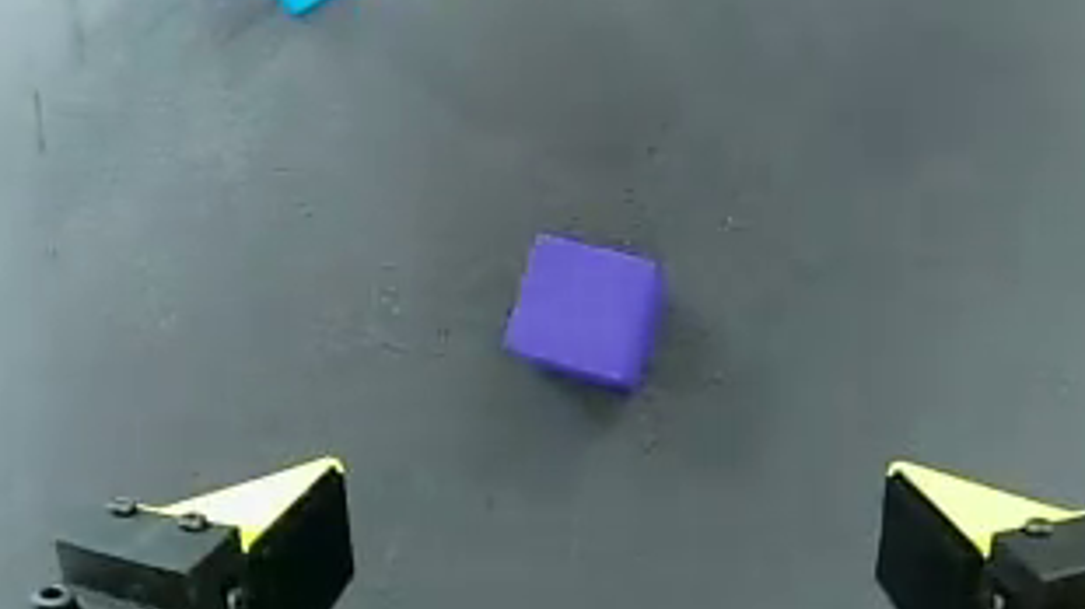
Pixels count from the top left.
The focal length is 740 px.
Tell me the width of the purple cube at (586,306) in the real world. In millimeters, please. 34 millimeters
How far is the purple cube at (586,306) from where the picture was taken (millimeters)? 173 millimeters
